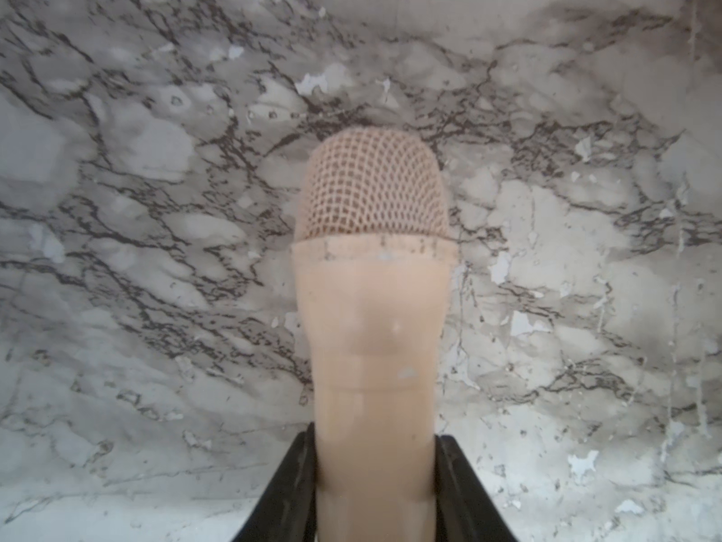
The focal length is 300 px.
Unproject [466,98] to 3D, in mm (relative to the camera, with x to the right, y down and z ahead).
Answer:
(45, -68, 128)

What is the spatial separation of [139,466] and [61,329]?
0.163 feet

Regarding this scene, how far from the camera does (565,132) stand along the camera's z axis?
5.23 inches

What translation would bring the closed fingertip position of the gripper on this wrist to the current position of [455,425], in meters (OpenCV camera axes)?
(0.033, 0.004, 0.022)

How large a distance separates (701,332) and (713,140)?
0.089 m

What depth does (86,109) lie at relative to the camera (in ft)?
0.359

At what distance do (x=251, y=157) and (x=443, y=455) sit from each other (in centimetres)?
11.1

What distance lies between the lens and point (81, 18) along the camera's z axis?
0.367 ft

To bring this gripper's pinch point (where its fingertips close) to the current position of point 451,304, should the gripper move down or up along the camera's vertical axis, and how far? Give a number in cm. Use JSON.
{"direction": "up", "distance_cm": 4.0}

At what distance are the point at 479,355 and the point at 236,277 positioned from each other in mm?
97

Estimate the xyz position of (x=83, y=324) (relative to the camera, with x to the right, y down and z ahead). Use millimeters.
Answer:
(-92, 17, 104)

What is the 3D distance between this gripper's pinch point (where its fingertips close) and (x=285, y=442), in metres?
0.034

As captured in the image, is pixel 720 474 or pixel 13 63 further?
pixel 720 474

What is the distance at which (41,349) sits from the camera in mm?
102

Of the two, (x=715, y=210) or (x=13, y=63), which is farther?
(x=715, y=210)

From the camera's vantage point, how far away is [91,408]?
102 mm

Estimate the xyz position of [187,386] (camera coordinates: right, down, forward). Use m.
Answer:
(-0.059, 0.037, 0.106)

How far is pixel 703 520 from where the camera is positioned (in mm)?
126

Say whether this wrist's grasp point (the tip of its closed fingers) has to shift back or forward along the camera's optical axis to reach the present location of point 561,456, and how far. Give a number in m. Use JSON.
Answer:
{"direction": "forward", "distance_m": 0.026}

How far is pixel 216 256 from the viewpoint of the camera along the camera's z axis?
0.363 ft

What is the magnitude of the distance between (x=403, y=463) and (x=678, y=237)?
0.531 ft

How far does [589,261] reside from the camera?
5.08 inches

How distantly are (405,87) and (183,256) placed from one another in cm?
10.5

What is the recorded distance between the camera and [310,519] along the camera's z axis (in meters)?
0.080
